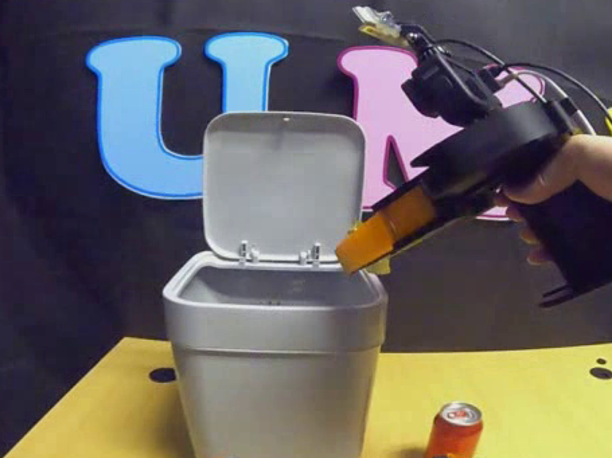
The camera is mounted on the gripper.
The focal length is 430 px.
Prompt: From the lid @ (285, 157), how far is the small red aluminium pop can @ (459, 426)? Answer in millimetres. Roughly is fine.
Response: around 404 mm

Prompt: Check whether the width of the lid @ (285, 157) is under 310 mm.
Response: yes

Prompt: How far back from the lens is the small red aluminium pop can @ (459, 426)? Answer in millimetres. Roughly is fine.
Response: around 443 mm

